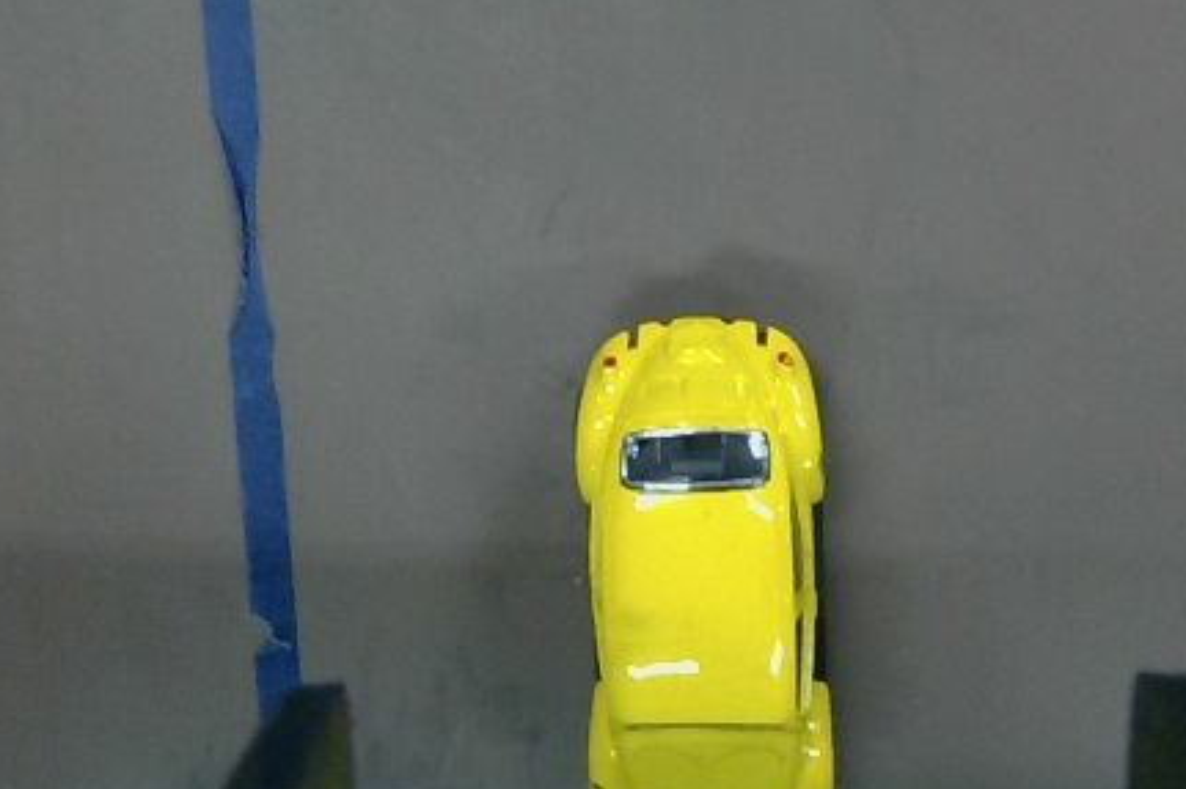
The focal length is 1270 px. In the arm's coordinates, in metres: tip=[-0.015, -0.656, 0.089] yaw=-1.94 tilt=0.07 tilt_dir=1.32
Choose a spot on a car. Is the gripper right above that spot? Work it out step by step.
Car: pixel (697, 408)
Spot straight below the gripper: (734, 552)
Gap right in the image ≈ -0.007 m
Gap up in the image ≈ 0.023 m
Image right, in the arm's axes = (cos(yaw), sin(yaw)) = (cos(-1.94), sin(-1.94)) = (-0.361, -0.933)
Image up, in the arm's axes = (-sin(yaw), cos(yaw)) = (0.933, -0.361)
Move = gap right × image right + gap up × image up = -0.007 × (-0.361, -0.933) + 0.023 × (0.933, -0.361) = (0.024, -0.002) m
New position = tip + move = (-0.015, -0.656) + (0.024, -0.002) = (0.009, -0.658) m
Length of the move = √(0.024² + (-0.002)²) = 0.024 m
Lined up (within 0.02 m)? 0.024 ≥ 0.02, so no
